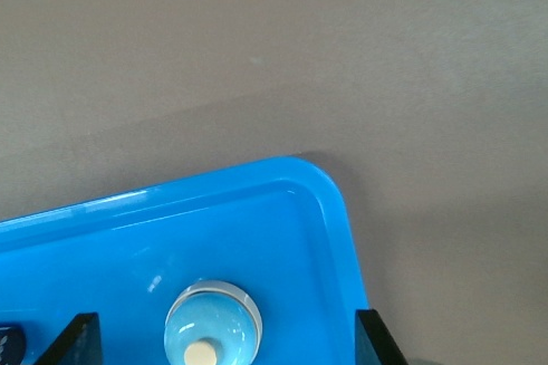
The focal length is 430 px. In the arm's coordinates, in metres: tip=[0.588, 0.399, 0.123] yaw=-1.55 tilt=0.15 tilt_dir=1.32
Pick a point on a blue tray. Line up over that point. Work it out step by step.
Blue tray: at (261, 227)
Going straight down, the gripper lands at: (265, 237)
Offset right in the picture ≈ -0.003 m
Offset up in the picture ≈ 0.007 m
Picture right, in the arm's axes = (cos(yaw), sin(yaw)) = (cos(-1.55), sin(-1.55)) = (0.021, -1.000)
Picture up, in the arm's axes = (-sin(yaw), cos(yaw)) = (1.000, 0.021)
Move = offset right × picture right + offset up × picture up = -0.003 × (0.021, -1.000) + 0.007 × (1.000, 0.021) = (0.007, 0.003) m
Target = tip + move = (0.588, 0.399) + (0.007, 0.003) = (0.595, 0.402) m
Distance to move = √(0.007² + 0.003²) = 0.008 m
Already lined up (within 0.02 m)? 0.008 < 0.02, so yes
